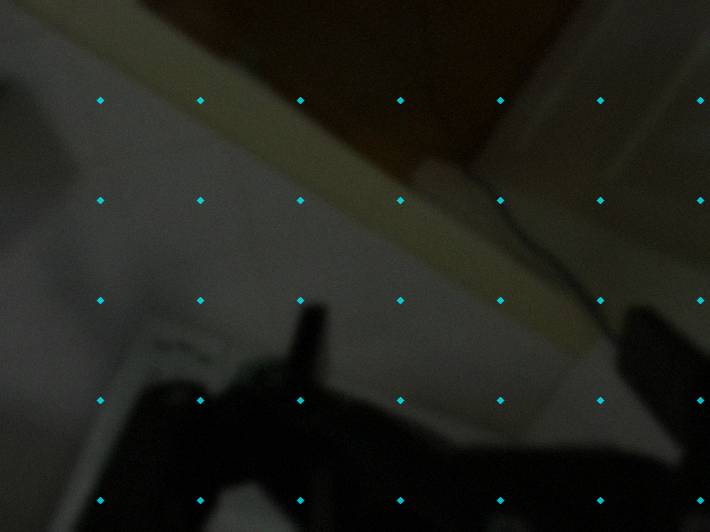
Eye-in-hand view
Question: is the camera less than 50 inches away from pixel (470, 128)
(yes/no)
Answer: no

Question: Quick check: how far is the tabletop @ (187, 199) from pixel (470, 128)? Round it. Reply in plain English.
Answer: The Euclidean distance from the tabletop @ (187, 199) to pixel (470, 128) measures 56 inches.

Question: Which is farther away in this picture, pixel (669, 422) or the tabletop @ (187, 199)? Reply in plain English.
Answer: Between pixel (669, 422) and the tabletop @ (187, 199), the more distant from the lens is the tabletop @ (187, 199).

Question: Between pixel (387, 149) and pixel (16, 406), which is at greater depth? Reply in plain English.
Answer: For pixel (387, 149) versus pixel (16, 406), the deeper object is pixel (387, 149).

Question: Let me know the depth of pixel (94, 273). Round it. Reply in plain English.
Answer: The estimated depth of pixel (94, 273) from the camera is 22 inches.

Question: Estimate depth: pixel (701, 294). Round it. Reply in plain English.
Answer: Relative to the camera, pixel (701, 294) sits at a depth of 25 inches.

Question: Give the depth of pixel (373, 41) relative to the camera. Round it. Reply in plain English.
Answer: The depth of pixel (373, 41) is 65 inches.

